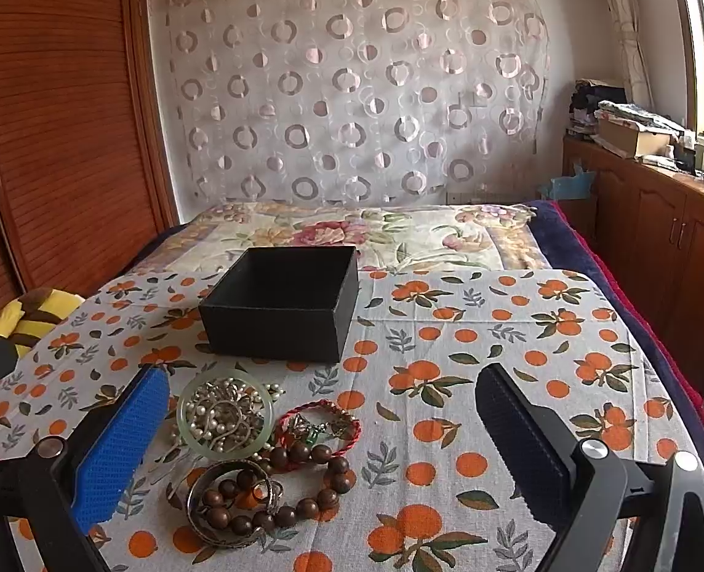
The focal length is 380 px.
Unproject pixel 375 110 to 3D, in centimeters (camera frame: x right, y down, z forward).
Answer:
(14.7, -98.8, 198.1)

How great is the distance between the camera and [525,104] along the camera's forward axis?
183.2 cm

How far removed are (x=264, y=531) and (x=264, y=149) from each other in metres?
2.23

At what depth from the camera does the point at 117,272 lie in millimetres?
1133

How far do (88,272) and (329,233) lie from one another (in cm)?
83.8

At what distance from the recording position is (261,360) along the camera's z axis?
0.34 meters

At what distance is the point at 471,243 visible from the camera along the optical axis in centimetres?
117.2

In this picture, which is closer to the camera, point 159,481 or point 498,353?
point 159,481

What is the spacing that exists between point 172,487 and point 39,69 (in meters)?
1.15

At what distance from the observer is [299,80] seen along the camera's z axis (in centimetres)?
192.3

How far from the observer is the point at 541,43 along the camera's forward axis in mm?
1645

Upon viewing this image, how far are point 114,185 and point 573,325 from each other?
53.26 inches

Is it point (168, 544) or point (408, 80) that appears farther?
point (408, 80)

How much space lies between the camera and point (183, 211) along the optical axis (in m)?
2.36

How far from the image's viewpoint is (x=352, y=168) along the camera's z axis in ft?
7.09

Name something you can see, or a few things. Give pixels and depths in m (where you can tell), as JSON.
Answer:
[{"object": "open black box", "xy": [284, 303]}, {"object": "orange-print cloth", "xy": [453, 412], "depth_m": 0.269}]

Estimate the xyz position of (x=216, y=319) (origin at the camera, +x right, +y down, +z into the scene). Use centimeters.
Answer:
(-12.1, 3.1, 32.3)

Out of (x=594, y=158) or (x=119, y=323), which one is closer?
(x=119, y=323)
